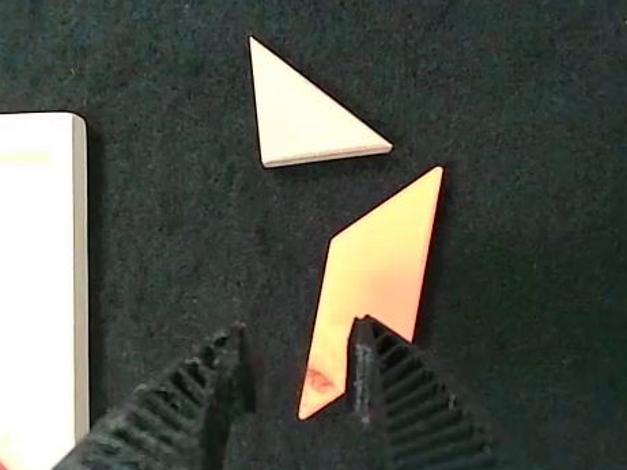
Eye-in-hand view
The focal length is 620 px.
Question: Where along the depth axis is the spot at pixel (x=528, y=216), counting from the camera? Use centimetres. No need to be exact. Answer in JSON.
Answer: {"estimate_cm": 17}

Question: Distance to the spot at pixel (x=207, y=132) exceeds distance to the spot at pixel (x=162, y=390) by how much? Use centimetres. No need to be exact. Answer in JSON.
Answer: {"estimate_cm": 7}

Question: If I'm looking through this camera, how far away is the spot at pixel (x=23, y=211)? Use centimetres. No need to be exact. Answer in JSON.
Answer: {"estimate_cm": 18}

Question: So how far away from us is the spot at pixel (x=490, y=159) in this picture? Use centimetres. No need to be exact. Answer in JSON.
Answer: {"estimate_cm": 17}

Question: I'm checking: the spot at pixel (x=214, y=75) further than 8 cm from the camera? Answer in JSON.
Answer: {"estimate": true}

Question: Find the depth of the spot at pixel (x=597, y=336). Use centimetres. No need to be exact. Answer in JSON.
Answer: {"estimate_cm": 17}

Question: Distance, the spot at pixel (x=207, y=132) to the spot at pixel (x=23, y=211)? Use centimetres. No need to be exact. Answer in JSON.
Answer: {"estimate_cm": 6}

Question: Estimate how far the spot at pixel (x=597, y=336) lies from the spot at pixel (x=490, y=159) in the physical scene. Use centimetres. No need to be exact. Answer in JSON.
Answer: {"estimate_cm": 6}

